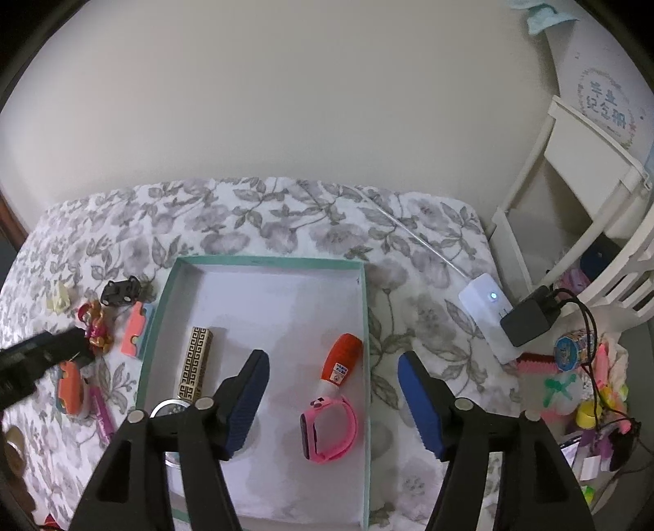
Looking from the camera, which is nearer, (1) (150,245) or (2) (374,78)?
(2) (374,78)

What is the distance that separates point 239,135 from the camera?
34.4 centimetres

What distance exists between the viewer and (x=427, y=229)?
0.358 metres

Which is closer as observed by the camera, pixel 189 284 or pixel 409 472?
pixel 409 472

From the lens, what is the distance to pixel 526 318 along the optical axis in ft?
0.684

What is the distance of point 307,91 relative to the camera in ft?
0.945

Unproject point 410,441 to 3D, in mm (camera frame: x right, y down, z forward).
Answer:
(79, 152, 208)

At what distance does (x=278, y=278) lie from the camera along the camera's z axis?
0.293m

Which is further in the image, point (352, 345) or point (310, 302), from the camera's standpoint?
point (310, 302)

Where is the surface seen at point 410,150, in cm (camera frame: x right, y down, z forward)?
(12.9, -22.3, 35.1)

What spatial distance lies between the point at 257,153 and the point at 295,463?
1.442 feet

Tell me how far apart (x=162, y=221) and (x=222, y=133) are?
0.179 meters

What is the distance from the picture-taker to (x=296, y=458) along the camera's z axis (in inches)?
7.63

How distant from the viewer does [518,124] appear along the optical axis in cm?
26.6

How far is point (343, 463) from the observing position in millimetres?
193

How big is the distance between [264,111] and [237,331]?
0.330 metres
